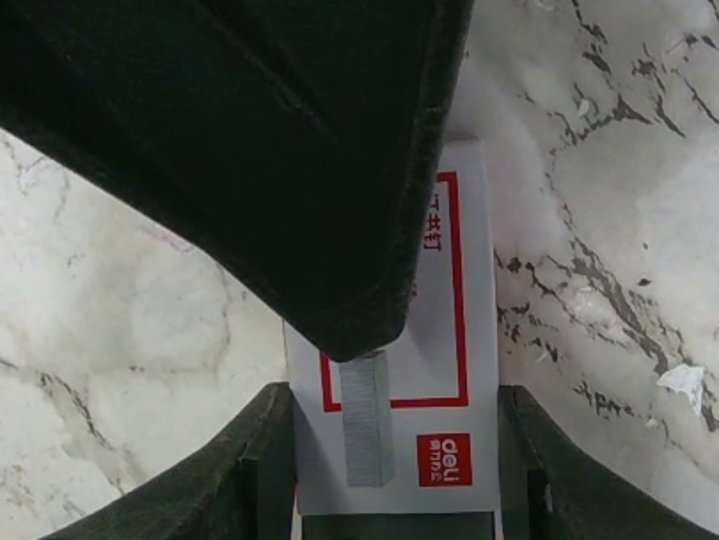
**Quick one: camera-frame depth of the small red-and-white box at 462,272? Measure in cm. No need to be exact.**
14cm

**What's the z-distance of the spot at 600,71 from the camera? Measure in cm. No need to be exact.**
14cm

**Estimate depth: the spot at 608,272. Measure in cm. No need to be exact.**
14cm

